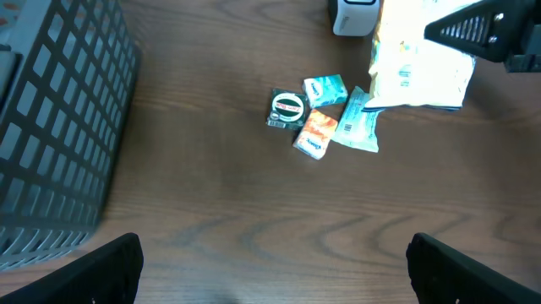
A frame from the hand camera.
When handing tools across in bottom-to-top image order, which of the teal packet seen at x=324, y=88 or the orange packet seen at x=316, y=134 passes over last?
the teal packet
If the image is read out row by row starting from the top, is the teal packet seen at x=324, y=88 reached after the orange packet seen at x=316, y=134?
no
